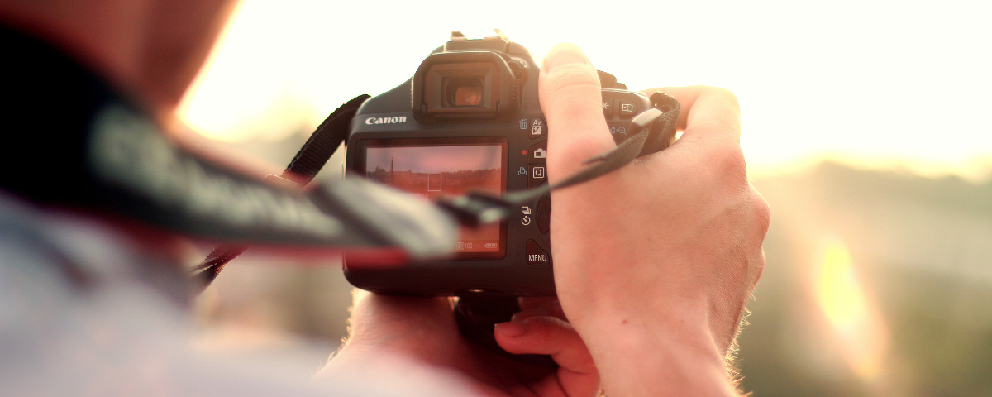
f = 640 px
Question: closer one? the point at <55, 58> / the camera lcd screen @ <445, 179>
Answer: point at <55, 58>

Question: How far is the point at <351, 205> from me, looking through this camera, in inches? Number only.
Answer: 4.3

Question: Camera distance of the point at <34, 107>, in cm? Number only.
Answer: 8.7

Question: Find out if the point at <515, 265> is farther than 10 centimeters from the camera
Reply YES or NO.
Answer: YES.

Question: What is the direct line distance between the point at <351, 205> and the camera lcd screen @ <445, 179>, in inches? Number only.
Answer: 5.5

